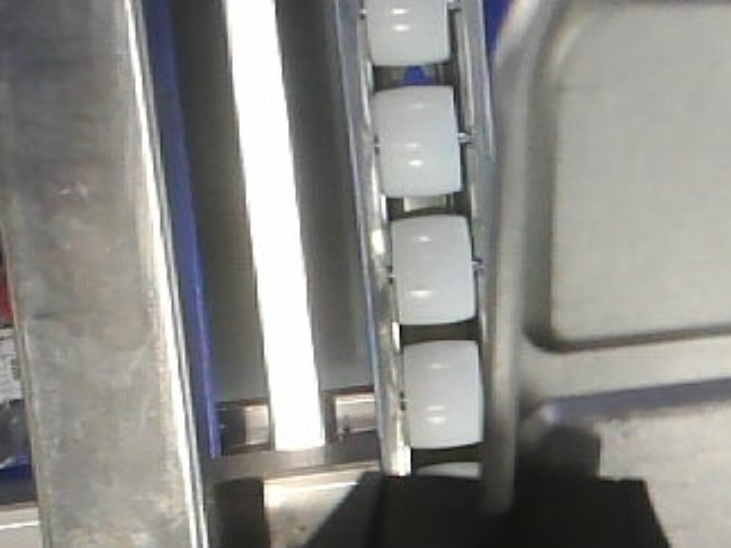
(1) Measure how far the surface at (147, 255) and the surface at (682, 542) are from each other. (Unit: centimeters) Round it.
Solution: Close to 16 centimeters.
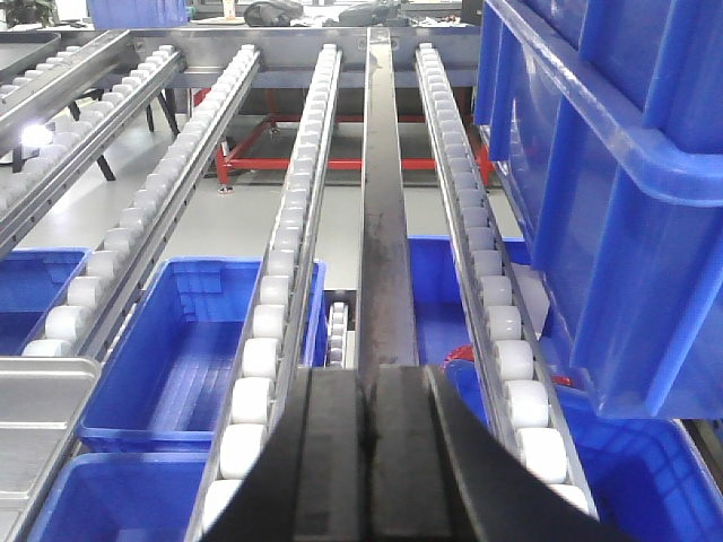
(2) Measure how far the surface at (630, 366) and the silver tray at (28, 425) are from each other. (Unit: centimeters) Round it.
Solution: Close to 35 centimeters.
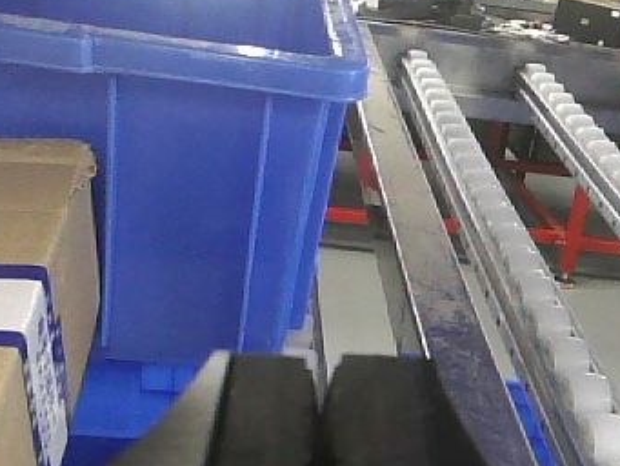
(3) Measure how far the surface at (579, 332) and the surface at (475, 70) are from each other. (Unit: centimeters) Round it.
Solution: Close to 63 centimeters.
